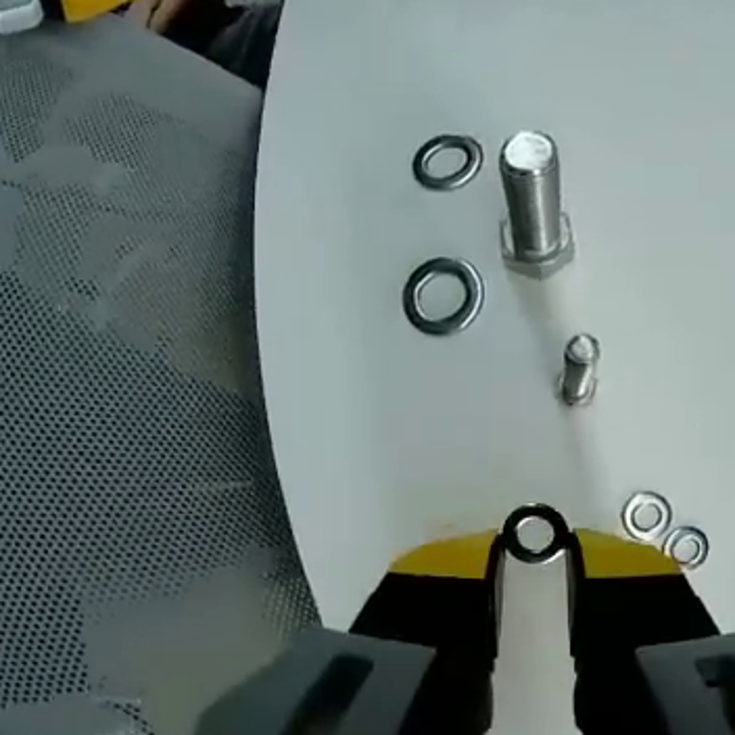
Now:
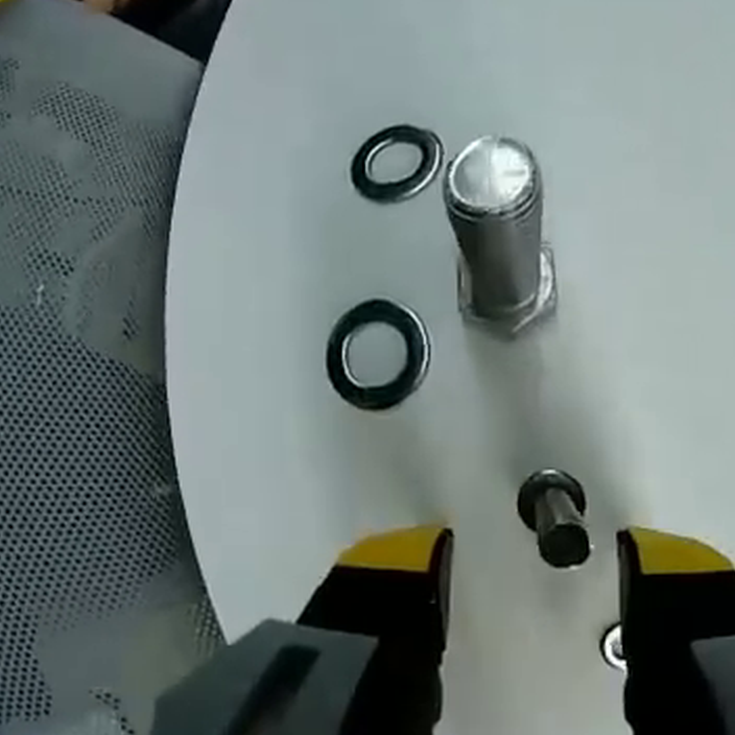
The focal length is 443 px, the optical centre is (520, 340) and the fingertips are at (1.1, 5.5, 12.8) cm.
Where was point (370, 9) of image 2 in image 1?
[407, 41]
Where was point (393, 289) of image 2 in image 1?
[452, 250]
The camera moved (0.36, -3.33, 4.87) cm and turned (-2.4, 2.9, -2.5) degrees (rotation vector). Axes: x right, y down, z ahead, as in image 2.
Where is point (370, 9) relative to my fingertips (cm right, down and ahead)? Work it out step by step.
Match in image 1: (407, 41)
Lens distortion: too large to triangulate
Depth ≈ 18.3 cm
Right of the camera ≈ -8.3 cm
Down from the camera ≈ -18.3 cm
Offset = (right, down, depth) - fingertips = (-8.3, -18.3, 18.3) - (1.1, 5.5, 12.8) = (-9.4, -23.8, 5.5) cm
Between the fingers? no
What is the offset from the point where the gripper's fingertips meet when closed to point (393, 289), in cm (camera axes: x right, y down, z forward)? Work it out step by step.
Match in image 1: (452, 250)
Lens distortion: small
Without the rotation = (452, 250) rotated by (2.4, -2.9, 2.5) degrees = (433, 226)
Shift in y = 226 - 289 = -63 px
Pixels from centre = 226 - 340 = -114 px
Depth = (focal length · move down - pixels from centre · move ahead) / shift = (443 · (-3.33) - (-114) · 4.87) / (-63) = (-1475.19 - (-555.18)) / (-63) = -920.01 / (-63) = 14.6 cm
Right of the camera = (x - centre x) · depth / focal length = (393 - 520) · 14.6 / 443 = -4.2 cm
Down from the camera = (y - centre y) · depth / focal length = (289 - 340) · 14.6 / 443 = -1.7 cm
Offset = (right, down, depth) - fingertips = (-4.2, -1.7, 14.6) - (1.1, 5.5, 12.8) = (-5.3, -7.2, 1.8) cm
Between the fingers? no
